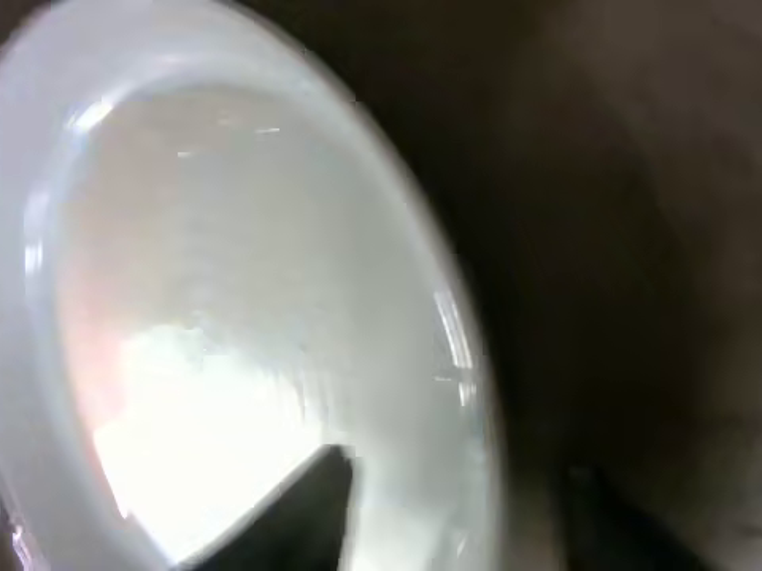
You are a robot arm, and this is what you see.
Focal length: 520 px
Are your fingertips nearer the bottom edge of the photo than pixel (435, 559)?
no
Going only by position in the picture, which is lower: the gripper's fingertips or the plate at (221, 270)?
the gripper's fingertips
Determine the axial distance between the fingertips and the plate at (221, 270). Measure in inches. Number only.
2
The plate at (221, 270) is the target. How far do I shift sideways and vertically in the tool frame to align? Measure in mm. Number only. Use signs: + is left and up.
+58, +21
